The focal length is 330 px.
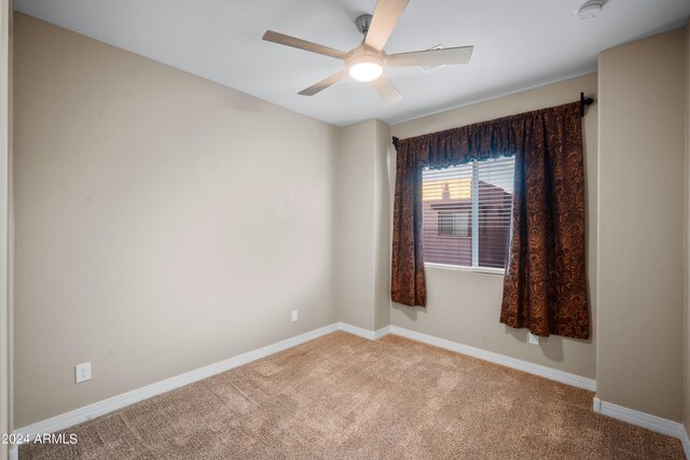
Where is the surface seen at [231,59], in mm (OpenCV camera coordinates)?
(-848, -1270, 2426)

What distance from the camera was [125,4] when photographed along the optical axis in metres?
1.86

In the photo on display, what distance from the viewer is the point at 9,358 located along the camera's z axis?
1719mm

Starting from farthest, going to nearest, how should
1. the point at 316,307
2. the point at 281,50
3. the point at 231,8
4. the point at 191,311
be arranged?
the point at 316,307 → the point at 191,311 → the point at 281,50 → the point at 231,8

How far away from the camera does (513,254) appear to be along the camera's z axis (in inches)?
113

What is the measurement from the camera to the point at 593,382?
2.58 m

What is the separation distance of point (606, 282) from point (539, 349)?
903 mm

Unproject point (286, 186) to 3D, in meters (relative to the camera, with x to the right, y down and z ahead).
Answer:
(-0.62, -0.45, 3.41)

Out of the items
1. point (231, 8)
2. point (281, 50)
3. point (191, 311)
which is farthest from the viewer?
point (191, 311)

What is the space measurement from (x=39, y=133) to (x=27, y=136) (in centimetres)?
6

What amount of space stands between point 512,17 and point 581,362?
8.55 ft

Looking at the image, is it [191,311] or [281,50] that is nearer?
[281,50]

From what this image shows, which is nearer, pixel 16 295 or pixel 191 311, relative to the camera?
pixel 16 295

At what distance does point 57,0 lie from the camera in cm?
182

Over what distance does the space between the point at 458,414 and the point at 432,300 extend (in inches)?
54.6

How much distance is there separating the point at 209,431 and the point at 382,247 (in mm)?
2427

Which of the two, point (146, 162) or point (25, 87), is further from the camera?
point (146, 162)

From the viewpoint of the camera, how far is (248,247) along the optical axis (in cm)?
307

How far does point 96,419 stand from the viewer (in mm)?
2146

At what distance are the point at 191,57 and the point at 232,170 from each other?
92 cm

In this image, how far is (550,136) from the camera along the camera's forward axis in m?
2.73

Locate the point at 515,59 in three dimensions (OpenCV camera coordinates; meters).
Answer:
(1.27, -1.26, 2.41)

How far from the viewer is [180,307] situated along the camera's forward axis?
2.61 metres
